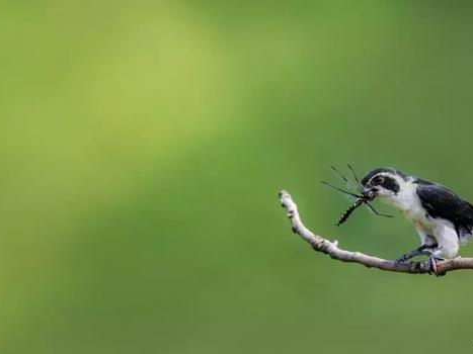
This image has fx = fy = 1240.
[request] Can you estimate how far the insect at (356,196) is from the bird perched on branch at (432,214)?
[reply] 72 millimeters
[request] Along the viewing direction, how far away is the insect?
[reply] 1120 millimeters
[request] Does the bird perched on branch lie beyond 650 millimeters of the camera? Write 1 for yes and 0 for no.
[reply] 1
[request] What is the depth value of pixel (436,227)?
[reply] 1128 millimeters
